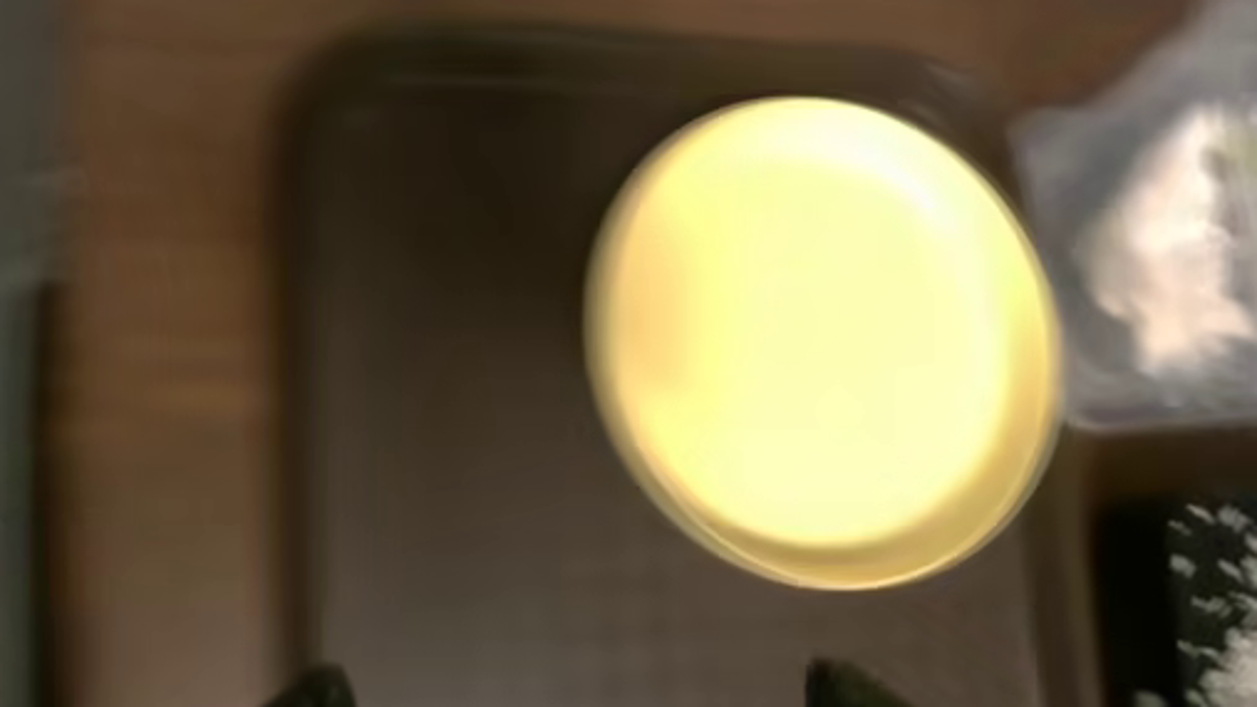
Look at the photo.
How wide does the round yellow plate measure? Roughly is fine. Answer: 19 cm
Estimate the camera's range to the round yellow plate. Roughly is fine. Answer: 31 cm
